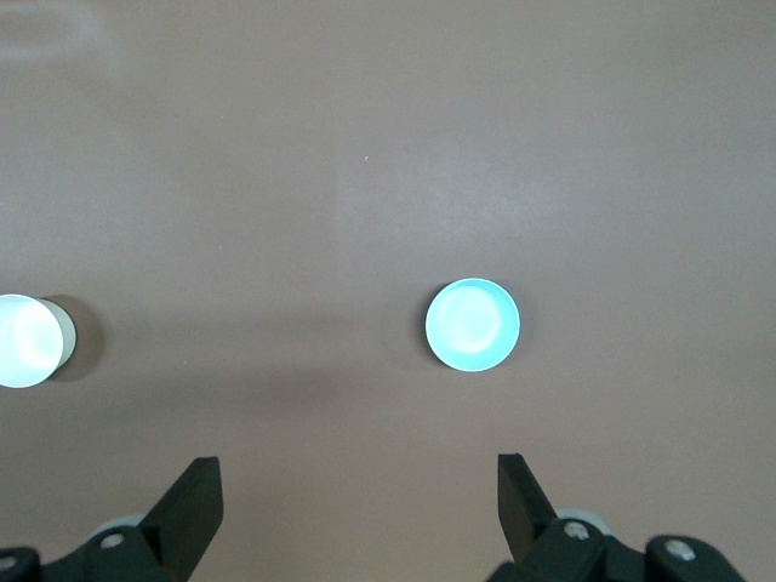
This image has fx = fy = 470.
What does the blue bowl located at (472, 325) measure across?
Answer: 12.4 centimetres
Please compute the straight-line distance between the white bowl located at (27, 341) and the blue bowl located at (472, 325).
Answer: 58.3 centimetres
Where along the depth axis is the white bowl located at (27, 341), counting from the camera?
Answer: 60.3 centimetres
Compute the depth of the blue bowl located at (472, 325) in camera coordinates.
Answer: 63.6 centimetres
